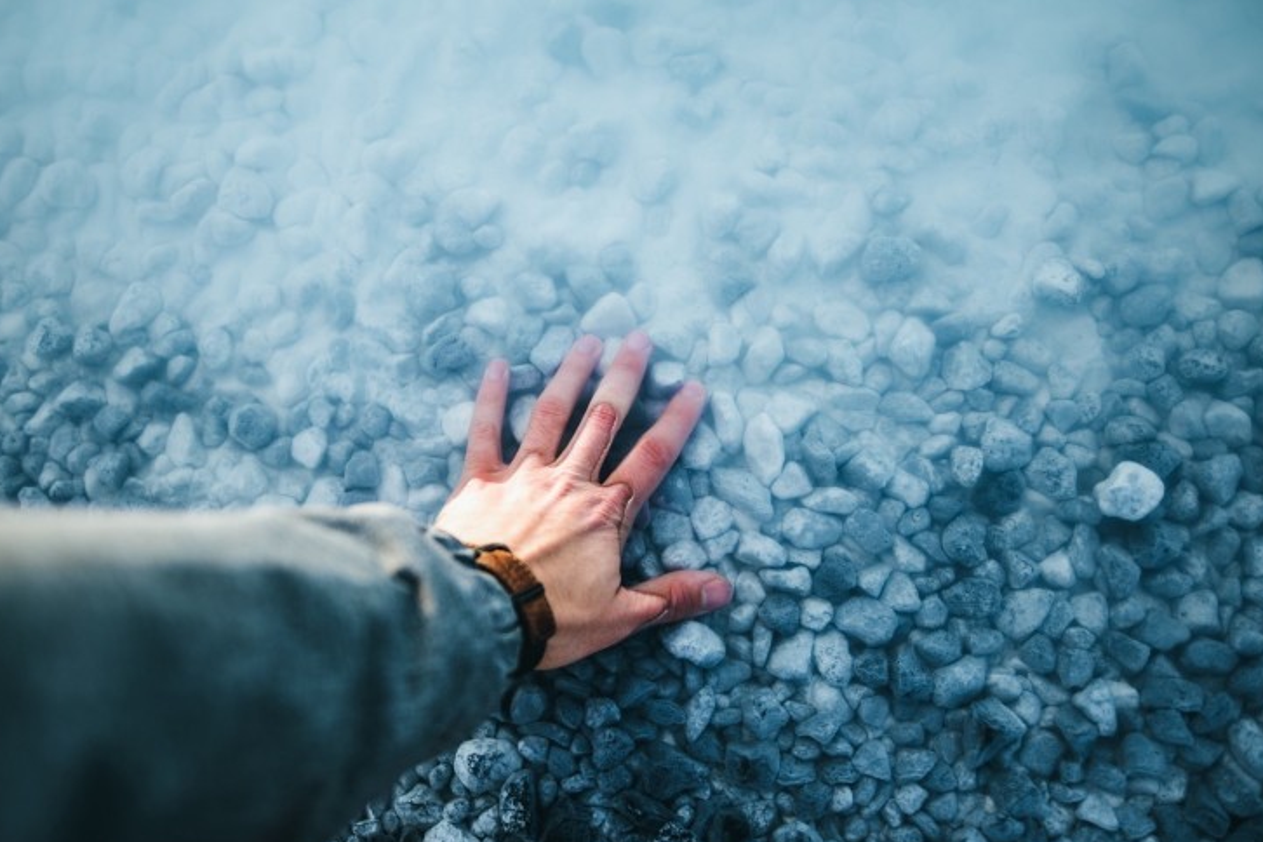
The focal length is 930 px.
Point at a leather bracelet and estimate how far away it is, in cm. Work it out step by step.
Location: (521, 601)
Edge pixels: (496, 545), (543, 654)
Size in pixels = √((543 - 496)² + (654 - 545)²) = 119 px
Real size ≈ 6.2 cm
Depth = focal length · real size / size in pixels = 930 · 6.2 / 119 = 48.5 cm
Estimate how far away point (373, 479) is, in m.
0.71
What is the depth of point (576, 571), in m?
0.56
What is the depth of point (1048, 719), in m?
0.61
